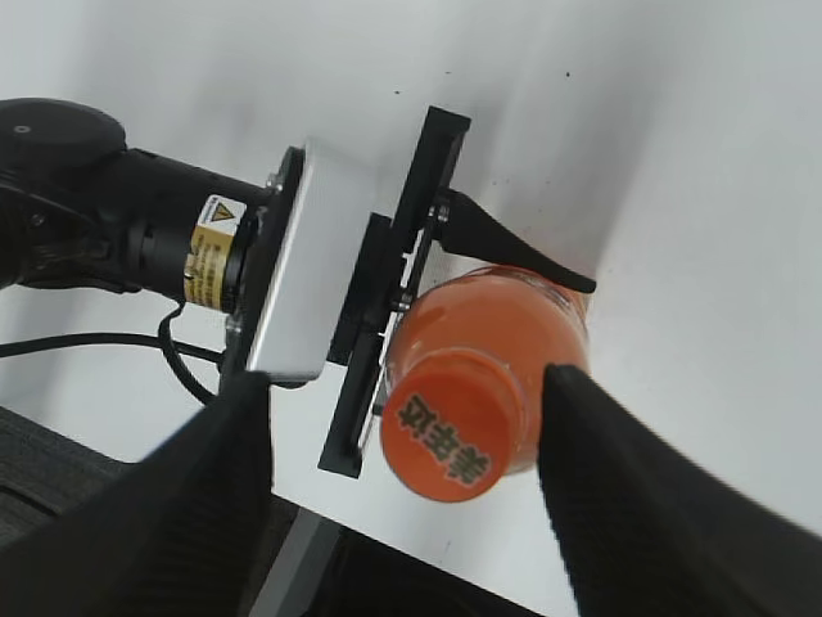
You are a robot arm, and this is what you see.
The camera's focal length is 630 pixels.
(1) Is the label at (221, 215) less than 40 cm away from the gripper tips or not?
Solution: yes
(2) Gripper-to-cap alignment offset, please. Answer in cm.
Solution: right: 1.0 cm and down: 1.3 cm
(3) How far forward must the end effector still travel before its fingertips come level with the cap in cm?
Solution: about 1.5 cm
(4) Check the distance from my fingertips to the bottle. Answer in cm.
Solution: about 4.3 cm
